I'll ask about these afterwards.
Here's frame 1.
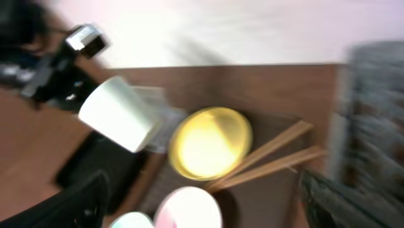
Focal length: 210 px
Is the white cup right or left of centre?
left
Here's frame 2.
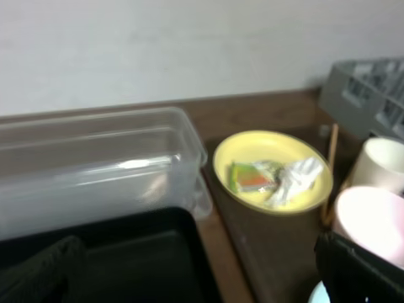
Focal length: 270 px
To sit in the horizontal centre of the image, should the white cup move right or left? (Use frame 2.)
left
